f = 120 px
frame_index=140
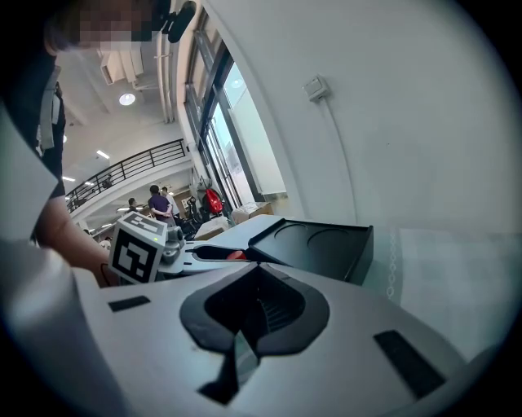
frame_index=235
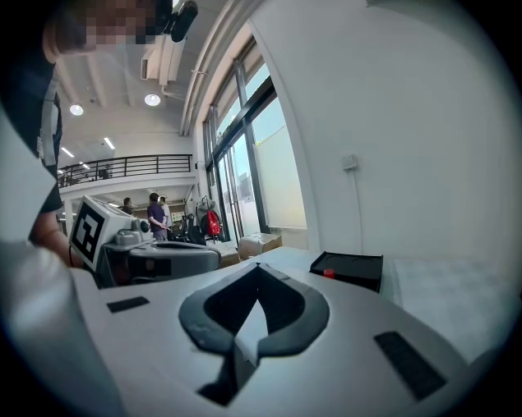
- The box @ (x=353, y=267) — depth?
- Around 35.9 cm.
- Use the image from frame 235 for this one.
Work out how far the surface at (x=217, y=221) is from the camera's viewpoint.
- Around 295.6 cm.
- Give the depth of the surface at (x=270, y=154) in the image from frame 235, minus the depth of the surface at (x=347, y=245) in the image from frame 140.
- 145.7 cm.
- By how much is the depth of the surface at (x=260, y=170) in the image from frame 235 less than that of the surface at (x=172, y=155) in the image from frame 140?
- 196.6 cm.
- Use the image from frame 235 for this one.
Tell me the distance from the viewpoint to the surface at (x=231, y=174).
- Around 249.9 cm.
